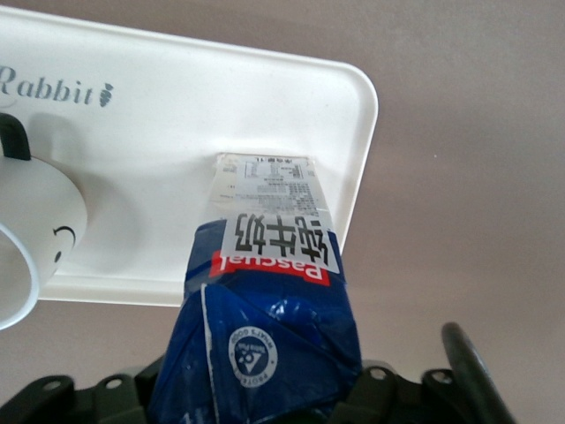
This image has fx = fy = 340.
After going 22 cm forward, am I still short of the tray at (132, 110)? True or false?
False
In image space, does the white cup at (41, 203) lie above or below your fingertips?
In the camera image, the white cup at (41, 203) is above the fingertips.
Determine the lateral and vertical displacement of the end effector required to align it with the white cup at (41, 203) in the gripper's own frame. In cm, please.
Go 14.3 cm to the left and 6.0 cm up.
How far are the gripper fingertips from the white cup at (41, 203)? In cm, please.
Looks like 16.6 cm.
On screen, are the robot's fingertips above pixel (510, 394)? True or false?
True.
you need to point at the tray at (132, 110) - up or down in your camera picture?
Camera frame says up.
